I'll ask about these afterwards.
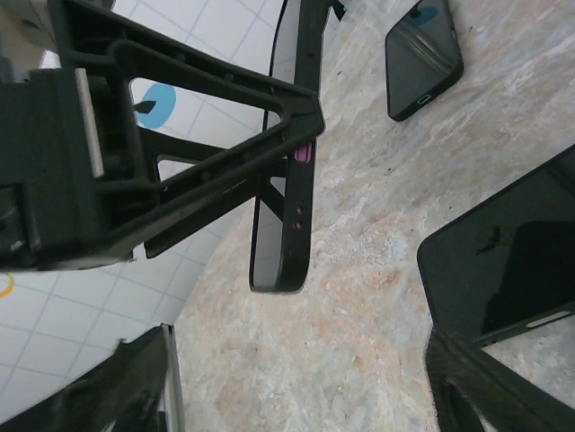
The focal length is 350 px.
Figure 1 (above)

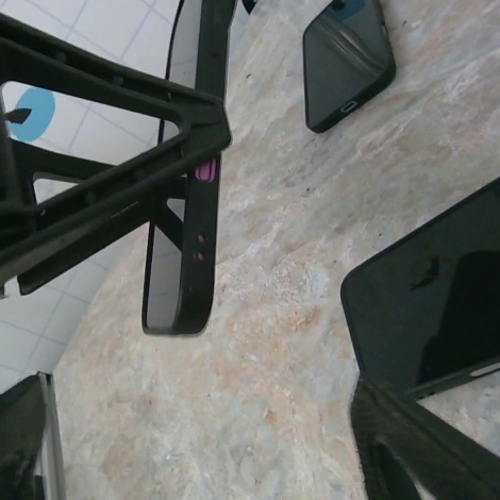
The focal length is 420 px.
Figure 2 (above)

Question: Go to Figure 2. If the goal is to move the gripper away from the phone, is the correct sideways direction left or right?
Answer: left

